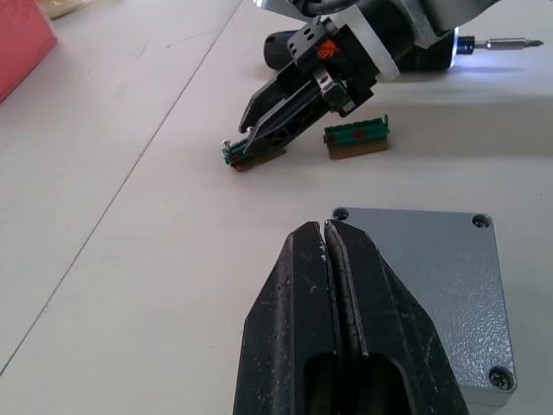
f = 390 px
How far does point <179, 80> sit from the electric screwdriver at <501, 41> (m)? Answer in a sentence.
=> I'd say 0.307 m.
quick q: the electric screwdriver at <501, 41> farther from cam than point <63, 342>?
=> Yep.
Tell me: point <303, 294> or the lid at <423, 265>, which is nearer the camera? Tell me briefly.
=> Point <303, 294>, by the look of it.
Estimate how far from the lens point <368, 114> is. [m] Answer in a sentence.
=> That's 0.314 m.
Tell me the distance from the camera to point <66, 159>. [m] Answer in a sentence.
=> Point <66, 159> sits about 0.360 m away.
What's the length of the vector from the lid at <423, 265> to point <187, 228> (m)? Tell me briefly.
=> Approximately 0.171 m.
